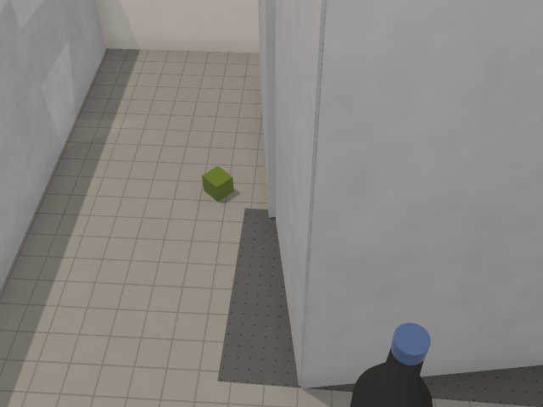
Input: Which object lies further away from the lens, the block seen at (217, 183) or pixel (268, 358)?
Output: the block seen at (217, 183)
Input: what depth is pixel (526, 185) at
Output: 0.536 metres
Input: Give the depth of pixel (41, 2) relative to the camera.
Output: 0.990 metres
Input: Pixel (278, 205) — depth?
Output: 0.894 metres
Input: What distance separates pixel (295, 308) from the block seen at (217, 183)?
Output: 0.313 metres
